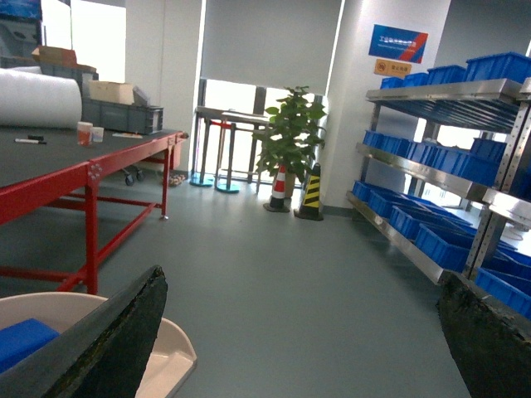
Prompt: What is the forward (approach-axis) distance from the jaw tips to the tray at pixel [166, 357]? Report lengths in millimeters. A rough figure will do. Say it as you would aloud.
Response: One hundred fifteen millimetres

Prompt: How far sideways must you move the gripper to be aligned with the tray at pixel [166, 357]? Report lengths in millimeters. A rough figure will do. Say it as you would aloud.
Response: Left one hundred eight millimetres

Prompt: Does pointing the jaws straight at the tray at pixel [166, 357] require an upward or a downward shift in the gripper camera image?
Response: Down

